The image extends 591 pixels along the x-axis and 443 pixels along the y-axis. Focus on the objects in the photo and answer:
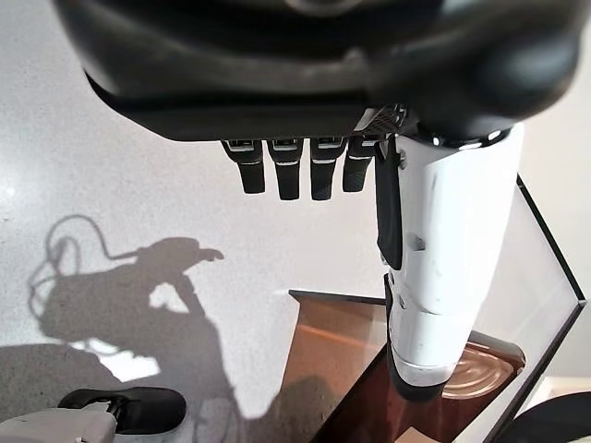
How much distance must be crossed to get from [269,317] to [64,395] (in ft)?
1.123

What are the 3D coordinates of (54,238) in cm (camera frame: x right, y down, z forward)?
(-41.2, 3.4, 49.1)

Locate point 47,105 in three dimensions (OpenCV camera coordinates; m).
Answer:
(-0.478, -0.210, 0.553)

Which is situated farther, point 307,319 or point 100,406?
point 307,319

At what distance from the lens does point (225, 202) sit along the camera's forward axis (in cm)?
66.2

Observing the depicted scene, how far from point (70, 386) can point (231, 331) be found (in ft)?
0.820

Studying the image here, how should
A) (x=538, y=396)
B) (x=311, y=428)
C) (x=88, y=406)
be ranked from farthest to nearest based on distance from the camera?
(x=538, y=396)
(x=311, y=428)
(x=88, y=406)

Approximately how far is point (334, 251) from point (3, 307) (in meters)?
0.619

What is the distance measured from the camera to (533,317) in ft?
3.643

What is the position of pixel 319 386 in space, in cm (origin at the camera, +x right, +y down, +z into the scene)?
(3.3, 35.4, 62.6)

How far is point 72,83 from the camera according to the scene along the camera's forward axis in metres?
0.587

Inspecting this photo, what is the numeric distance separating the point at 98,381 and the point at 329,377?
1.396ft

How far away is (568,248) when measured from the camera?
4.202 ft

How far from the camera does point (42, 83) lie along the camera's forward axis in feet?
1.841

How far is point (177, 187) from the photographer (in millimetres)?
619

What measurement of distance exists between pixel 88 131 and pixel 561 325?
1.685 m

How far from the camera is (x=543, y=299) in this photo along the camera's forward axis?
1183mm

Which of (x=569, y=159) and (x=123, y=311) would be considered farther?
(x=569, y=159)

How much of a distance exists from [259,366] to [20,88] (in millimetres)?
686

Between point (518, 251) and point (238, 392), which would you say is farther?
point (518, 251)

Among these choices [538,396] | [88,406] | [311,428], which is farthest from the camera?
[538,396]

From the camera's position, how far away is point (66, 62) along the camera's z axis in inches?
23.46

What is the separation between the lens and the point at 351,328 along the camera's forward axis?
714 mm
